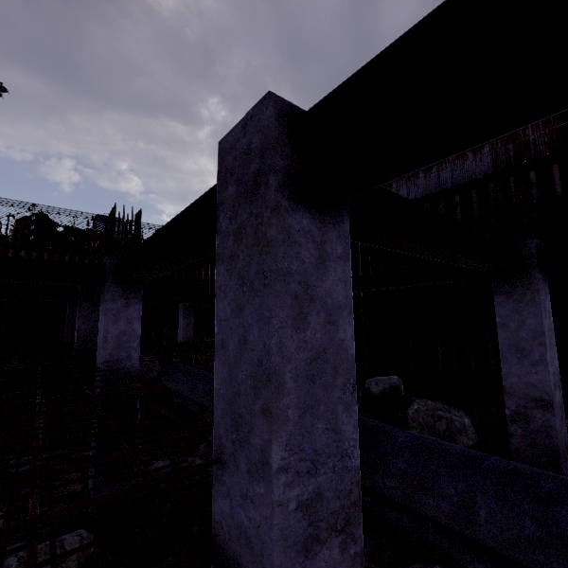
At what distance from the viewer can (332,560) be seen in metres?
1.53

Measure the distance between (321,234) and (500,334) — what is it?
4.75 metres

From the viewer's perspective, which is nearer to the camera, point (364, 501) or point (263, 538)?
point (263, 538)

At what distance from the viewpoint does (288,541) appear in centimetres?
138

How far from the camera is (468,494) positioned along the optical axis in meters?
2.53

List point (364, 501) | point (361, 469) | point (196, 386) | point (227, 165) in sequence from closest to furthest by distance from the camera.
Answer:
point (227, 165) < point (361, 469) < point (364, 501) < point (196, 386)

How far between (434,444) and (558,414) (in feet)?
9.71

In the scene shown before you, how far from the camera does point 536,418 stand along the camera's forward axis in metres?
4.52

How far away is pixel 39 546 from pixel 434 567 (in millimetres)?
4551

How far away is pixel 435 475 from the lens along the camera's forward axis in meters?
2.76

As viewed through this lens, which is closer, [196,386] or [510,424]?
[510,424]

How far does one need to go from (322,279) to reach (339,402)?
0.68 metres

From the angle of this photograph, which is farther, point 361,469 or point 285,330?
point 361,469

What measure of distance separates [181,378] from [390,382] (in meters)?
5.41

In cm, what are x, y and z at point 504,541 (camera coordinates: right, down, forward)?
(167, 196, 232)

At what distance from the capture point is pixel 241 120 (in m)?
1.80

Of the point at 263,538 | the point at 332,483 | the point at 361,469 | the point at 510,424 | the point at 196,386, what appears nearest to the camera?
the point at 263,538

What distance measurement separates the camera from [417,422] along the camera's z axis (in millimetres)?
6612

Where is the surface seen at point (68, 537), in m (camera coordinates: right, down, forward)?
(-2.74, 3.22, 3.92)

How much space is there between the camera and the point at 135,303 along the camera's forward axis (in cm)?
569

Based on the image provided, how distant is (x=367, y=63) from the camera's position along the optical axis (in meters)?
1.24

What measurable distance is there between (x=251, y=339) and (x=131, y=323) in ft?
15.9

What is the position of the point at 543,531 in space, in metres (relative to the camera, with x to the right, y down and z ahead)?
(1.82, 1.73, 2.14)
